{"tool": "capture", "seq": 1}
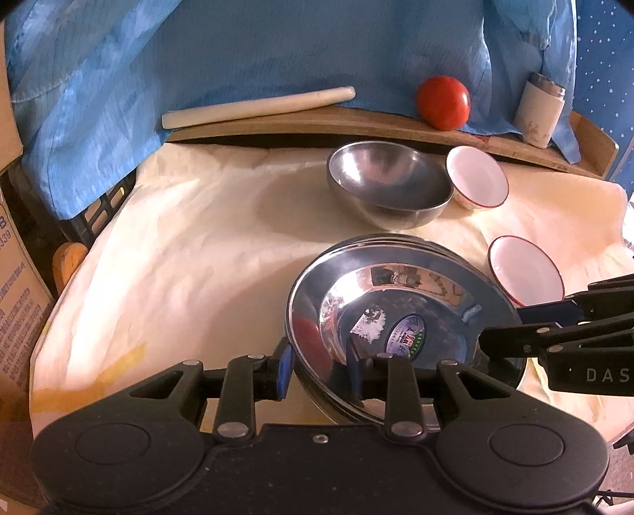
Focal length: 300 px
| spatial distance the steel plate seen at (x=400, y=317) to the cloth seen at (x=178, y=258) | 19 cm |
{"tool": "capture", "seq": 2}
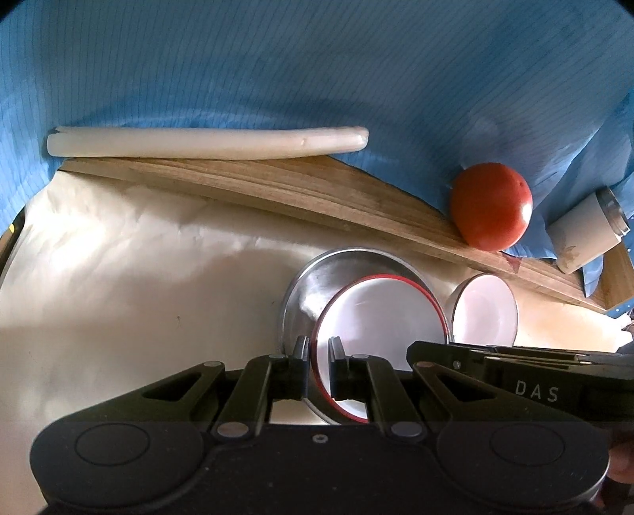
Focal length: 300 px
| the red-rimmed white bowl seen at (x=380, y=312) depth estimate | 18 cm |
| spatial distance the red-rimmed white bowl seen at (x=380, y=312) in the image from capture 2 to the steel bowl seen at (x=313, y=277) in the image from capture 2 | 5 cm |
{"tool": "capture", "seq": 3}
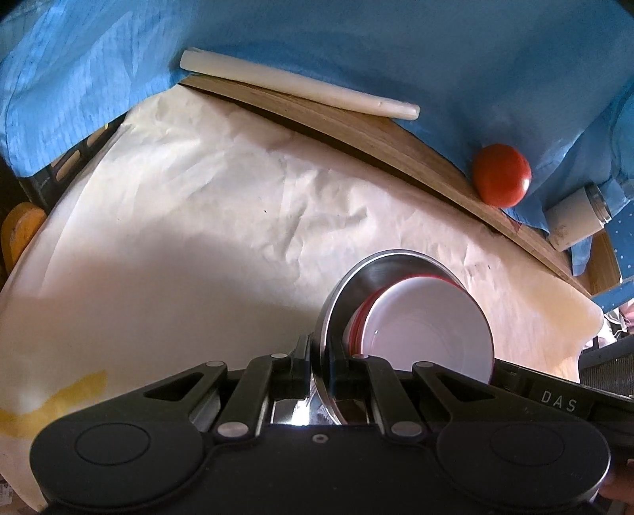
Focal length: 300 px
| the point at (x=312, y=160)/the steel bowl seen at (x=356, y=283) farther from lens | The point at (x=312, y=160) |
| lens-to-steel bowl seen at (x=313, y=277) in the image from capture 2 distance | 19 cm |
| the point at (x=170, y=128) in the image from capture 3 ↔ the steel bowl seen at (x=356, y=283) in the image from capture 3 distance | 23 cm |
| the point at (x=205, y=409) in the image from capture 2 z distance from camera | 7 cm |
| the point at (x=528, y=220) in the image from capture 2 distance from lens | 19 cm |
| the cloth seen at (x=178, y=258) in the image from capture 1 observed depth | 25 cm |
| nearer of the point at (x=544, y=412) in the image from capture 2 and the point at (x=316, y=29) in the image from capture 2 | The point at (x=544, y=412) in the image from capture 2 |
